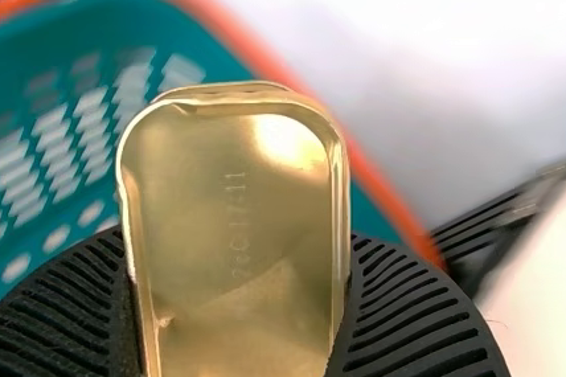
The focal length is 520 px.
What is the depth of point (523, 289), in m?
0.28
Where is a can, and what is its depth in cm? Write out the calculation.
Position in the image: (233, 169)
Endpoints: (133, 288), (348, 272)
Apparent size = √((348 - 133)² + (288 - 272)²) = 216 px
True size ≈ 4.6 cm
Distance from the camera = focal length × true size / apparent size = 520 × 4.6 / 216 = 11.1 cm
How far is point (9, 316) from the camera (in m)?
0.09
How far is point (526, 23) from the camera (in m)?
0.31
